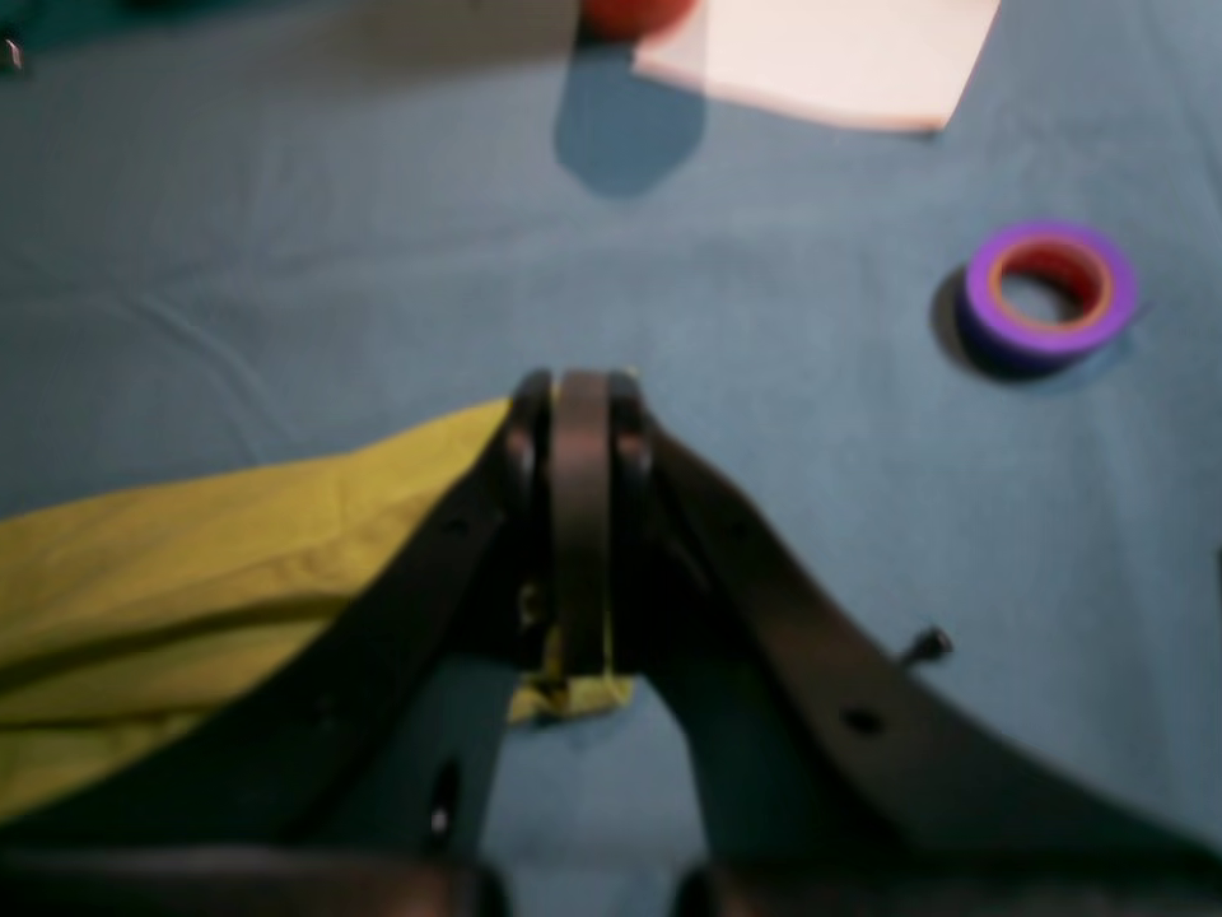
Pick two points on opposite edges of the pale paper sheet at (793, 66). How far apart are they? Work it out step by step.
Real size ≈ 13.9 cm
Opposite edges: (633, 66), (973, 66)
Size in the image = 973 − 633 = 340 px
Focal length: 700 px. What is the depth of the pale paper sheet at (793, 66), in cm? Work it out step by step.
Distance from the camera = focal length × real size / size in the image = 700 × 13.9 / 340 = 28.6 cm
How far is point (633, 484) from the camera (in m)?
0.092
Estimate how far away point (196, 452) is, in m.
0.275
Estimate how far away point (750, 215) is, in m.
0.274
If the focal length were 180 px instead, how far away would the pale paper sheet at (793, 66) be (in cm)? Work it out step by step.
Distance from the camera = focal length × real size / size in the image = 180 × 13.9 / 340 = 7.4 cm
